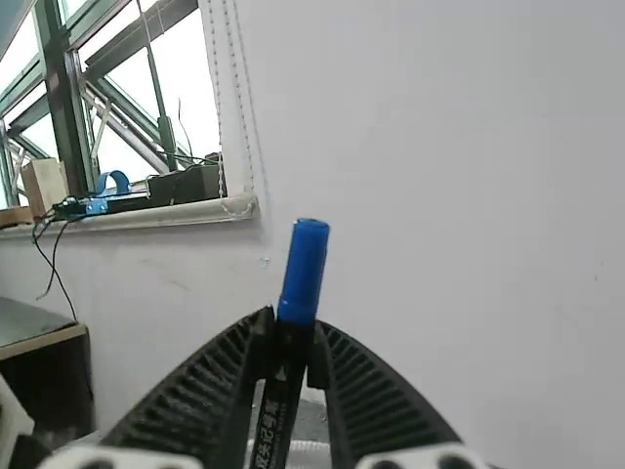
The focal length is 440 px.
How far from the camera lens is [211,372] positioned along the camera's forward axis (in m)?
0.098

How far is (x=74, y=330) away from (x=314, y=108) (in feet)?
3.861

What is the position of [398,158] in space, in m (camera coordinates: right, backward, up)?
(0.082, -0.465, 0.081)

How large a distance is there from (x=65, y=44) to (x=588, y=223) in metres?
1.580

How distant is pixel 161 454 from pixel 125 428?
0.013 m

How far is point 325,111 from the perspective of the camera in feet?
1.713

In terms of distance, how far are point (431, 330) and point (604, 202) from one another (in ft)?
0.698

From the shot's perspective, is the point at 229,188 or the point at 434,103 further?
the point at 229,188

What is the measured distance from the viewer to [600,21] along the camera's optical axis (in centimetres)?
32.7

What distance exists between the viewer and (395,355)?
0.521 metres

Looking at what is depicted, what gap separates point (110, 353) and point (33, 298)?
62.4 cm

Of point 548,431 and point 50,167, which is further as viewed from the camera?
point 50,167

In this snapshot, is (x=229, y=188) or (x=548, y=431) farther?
(x=229, y=188)

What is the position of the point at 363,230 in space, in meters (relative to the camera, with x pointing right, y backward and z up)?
(0.050, -0.514, 0.006)

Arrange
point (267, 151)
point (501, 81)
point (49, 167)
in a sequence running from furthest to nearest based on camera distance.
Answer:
point (49, 167) → point (267, 151) → point (501, 81)

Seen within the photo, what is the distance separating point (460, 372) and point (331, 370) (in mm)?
408

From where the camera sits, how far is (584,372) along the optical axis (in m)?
0.381

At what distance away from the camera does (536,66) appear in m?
0.362

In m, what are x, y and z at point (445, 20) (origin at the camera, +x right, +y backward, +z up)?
(0.114, -0.405, 0.197)

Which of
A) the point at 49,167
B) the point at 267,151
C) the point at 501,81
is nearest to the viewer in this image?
the point at 501,81

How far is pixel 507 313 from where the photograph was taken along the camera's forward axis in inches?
16.42

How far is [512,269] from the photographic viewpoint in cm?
40.5

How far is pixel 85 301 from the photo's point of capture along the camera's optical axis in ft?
4.154
